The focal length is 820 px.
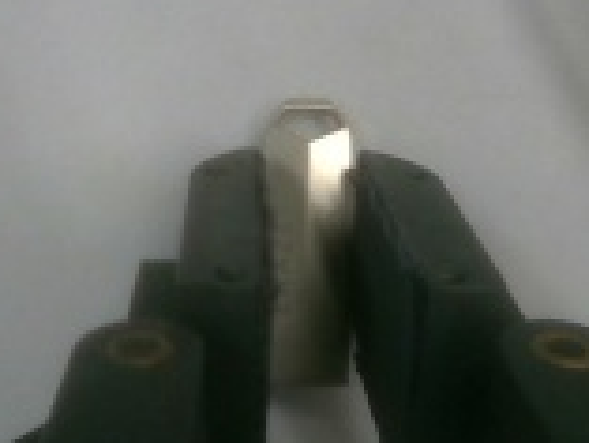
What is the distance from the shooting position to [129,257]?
11.0 centimetres

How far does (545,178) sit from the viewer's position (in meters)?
0.119

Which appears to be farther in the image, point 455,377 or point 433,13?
point 433,13

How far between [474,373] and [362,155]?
0.143ft

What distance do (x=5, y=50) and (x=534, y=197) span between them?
0.255 feet

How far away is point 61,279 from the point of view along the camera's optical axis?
109 millimetres

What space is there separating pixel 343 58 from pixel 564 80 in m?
0.033

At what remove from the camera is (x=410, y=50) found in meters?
0.119

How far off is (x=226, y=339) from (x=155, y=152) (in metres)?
0.053

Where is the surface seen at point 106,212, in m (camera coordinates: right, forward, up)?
(-0.026, 0.111, 0.001)

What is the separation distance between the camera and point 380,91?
11.8 centimetres

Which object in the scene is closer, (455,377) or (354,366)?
(455,377)

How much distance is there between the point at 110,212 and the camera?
0.363 ft

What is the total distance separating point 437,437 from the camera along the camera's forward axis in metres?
0.069

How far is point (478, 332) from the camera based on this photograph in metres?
0.067

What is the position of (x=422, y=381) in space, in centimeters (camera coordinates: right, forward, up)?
(1.0, 6.8, -1.3)

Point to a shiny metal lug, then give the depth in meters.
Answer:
(305, 249), 0.100 meters
